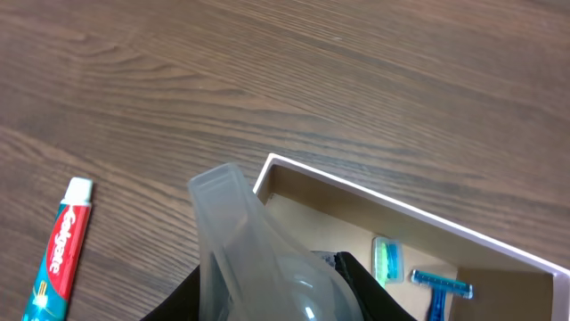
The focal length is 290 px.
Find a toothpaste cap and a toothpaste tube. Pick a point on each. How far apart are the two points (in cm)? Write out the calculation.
Toothpaste cap: at (77, 193), depth: about 24.3 cm
Toothpaste tube: at (66, 239), depth: about 23.1 cm
Difference across the image: about 3.6 cm
Depth difference = 24.3 - 23.1 = 1.2 cm
Total distance = sqrt(difference across the image^2 + depth difference^2) = sqrt(3.6^2 + 1.2^2) = 3.8 cm
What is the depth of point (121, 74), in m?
0.300
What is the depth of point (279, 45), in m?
0.323
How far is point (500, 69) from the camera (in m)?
0.329
